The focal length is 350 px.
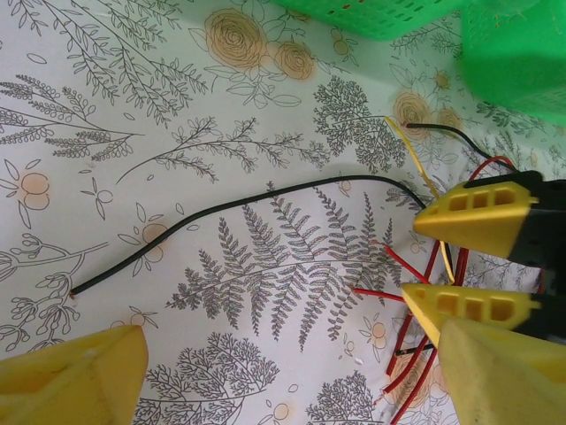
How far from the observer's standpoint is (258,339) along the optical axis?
0.637ft

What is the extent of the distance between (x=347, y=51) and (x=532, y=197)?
157 mm

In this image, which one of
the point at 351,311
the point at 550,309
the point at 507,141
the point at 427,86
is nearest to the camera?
the point at 550,309

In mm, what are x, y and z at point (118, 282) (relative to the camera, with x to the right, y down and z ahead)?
(-82, 34, 168)

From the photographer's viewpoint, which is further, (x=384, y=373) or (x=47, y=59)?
(x=384, y=373)

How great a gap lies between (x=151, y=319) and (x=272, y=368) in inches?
2.89

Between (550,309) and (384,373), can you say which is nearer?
(550,309)

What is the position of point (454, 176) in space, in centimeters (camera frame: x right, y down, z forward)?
(13.9, -3.0, 28.3)

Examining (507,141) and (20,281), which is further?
(507,141)

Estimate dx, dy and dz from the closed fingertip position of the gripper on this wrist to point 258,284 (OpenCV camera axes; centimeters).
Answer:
(-1.8, 0.7, 10.5)

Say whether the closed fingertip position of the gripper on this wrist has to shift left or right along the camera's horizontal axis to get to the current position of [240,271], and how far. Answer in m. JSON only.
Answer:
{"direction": "left", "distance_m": 0.028}

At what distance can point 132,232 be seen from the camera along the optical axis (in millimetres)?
173

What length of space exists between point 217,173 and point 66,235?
8.0 cm

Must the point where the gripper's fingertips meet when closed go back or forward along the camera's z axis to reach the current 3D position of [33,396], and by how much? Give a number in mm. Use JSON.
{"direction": "back", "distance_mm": 32}

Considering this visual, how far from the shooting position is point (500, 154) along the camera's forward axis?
31.6 cm

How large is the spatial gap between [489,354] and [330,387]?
15.9 cm

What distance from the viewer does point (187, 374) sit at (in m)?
0.18

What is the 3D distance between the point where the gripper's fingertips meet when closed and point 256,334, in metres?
0.11

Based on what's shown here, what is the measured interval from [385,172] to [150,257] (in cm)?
16.9

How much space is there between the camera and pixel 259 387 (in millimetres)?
191

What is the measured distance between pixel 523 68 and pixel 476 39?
0.05 metres

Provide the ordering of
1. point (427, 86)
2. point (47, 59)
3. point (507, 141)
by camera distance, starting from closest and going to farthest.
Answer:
point (47, 59) < point (427, 86) < point (507, 141)

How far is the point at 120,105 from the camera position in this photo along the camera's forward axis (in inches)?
7.04

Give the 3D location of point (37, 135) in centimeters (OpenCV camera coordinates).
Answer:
(-11.7, -3.6, 16.1)

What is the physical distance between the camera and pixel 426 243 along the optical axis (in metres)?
0.26

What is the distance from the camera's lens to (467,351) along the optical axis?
0.08m

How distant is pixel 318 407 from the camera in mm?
204
